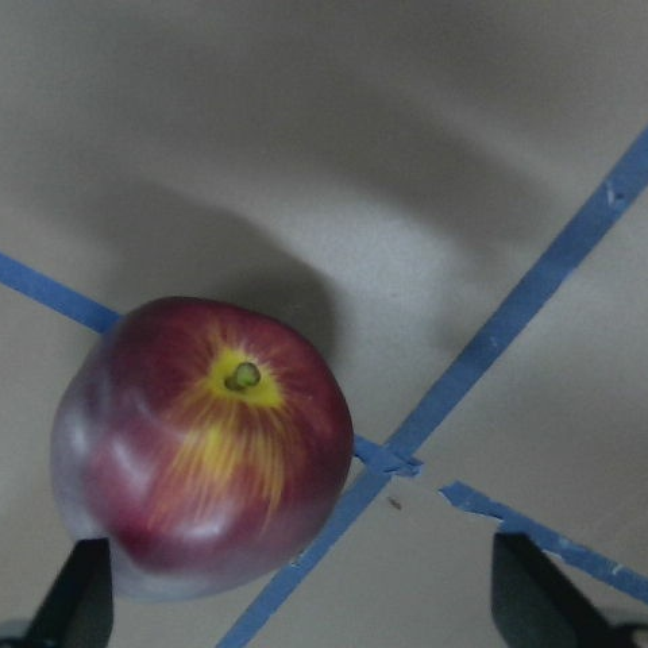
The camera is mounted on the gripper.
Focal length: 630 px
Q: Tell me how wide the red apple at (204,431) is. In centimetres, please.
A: 7
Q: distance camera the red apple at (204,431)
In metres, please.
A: 0.13
